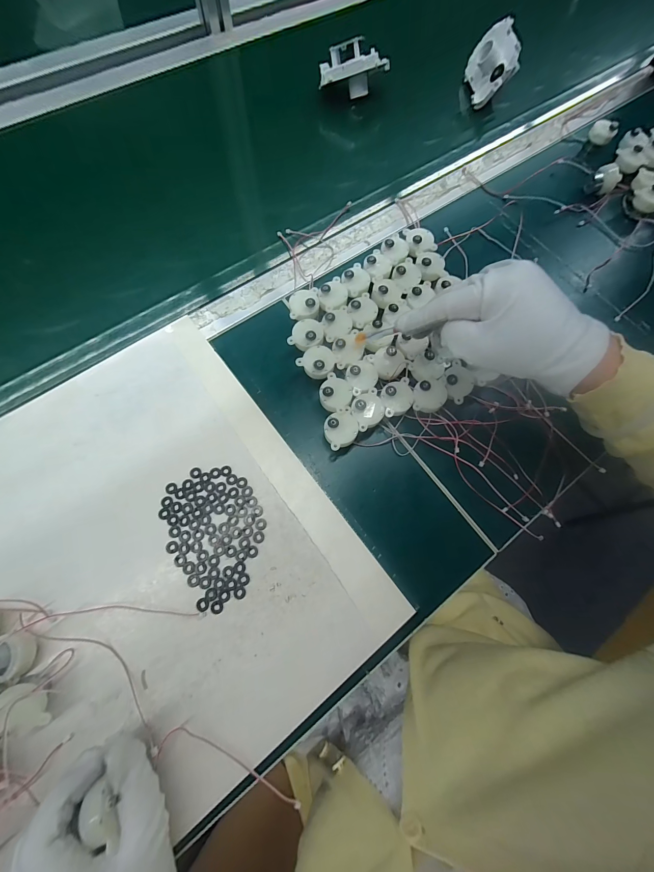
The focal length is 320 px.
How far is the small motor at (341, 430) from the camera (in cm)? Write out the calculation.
Endpoints: (325, 439), (357, 420)
True size ≈ 3.6 cm
Size in the image = √((357 − 325)² + (439 − 420)²) = 37 px
Distance = focal length × true size ÷ size in the image = 320 × 3.6 ÷ 37 = 31.1 cm
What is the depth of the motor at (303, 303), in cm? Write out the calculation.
Endpoints: (287, 304), (320, 304)
True size ≈ 3.6 cm
Size in the image = 320 − 287 = 33 px
Distance = focal length × true size ÷ size in the image = 320 × 3.6 ÷ 33 = 34.9 cm
